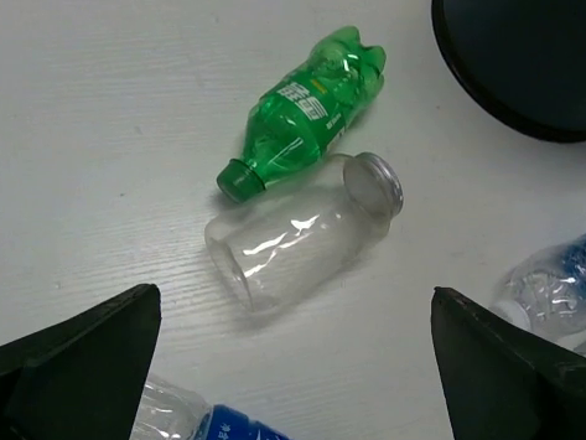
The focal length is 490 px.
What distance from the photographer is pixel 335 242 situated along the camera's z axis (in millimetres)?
370

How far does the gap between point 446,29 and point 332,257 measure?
0.24 meters

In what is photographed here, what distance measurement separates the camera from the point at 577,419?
6.2cm

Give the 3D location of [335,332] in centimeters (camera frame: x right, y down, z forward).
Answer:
(3.1, 8.2, 35.1)

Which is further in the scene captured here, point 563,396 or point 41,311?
point 41,311

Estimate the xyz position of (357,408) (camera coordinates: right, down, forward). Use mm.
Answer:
(46, 134, 337)

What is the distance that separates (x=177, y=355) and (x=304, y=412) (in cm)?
9.5

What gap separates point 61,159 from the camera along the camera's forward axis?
1.143ft

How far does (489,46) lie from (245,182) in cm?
24.3

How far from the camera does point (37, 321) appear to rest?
1.026ft

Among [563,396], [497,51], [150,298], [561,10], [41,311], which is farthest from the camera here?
[497,51]

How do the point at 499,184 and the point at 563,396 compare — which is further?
the point at 499,184

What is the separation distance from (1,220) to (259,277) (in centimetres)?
17.5

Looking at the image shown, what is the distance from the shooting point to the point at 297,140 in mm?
338

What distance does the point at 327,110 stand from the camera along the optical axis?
34.2 cm

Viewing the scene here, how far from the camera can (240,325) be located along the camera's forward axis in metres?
0.34

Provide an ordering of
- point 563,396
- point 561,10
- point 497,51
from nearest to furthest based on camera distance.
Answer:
point 563,396 → point 561,10 → point 497,51

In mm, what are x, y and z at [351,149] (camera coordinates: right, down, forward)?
(48, -58, 401)

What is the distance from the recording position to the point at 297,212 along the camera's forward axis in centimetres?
37.2

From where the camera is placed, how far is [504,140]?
0.44 meters

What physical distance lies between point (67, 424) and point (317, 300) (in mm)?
268

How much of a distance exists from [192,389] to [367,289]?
0.475 feet
